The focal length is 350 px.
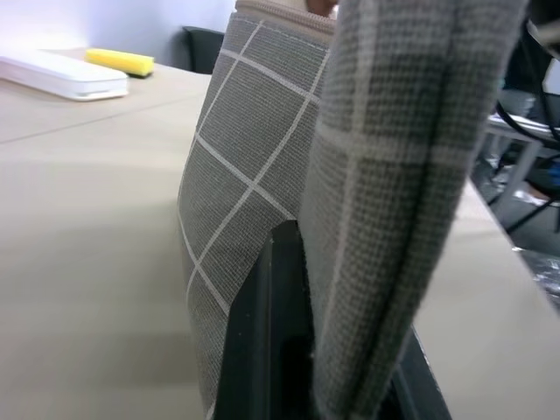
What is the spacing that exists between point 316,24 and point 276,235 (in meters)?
0.067

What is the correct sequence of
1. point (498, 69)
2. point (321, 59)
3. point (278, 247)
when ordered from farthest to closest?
point (321, 59) → point (278, 247) → point (498, 69)

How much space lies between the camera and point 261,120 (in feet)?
0.363

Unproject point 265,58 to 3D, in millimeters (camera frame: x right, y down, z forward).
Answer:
(-5, -51, 115)

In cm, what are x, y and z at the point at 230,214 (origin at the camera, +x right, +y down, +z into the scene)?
(-1.6, 0.1, 11.0)

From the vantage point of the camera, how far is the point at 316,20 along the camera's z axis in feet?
0.333

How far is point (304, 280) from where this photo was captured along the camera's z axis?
63 mm

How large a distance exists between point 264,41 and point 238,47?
0.053ft

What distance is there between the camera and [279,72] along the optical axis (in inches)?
4.28

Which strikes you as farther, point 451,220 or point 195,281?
point 195,281

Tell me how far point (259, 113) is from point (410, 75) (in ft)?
0.223

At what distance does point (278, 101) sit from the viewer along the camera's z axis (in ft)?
0.351

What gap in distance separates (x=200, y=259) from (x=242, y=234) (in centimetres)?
2.2

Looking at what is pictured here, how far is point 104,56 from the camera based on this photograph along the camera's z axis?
584 millimetres

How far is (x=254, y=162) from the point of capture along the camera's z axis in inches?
4.26

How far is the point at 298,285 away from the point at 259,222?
0.134ft

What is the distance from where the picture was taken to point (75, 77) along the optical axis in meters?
0.391

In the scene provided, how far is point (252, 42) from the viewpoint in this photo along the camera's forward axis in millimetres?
122

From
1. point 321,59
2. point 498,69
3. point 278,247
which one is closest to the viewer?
point 498,69

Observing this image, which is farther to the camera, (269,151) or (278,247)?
(269,151)

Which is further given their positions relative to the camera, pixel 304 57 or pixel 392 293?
pixel 304 57

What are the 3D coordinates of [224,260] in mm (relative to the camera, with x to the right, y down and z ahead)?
(-17, 15, 108)
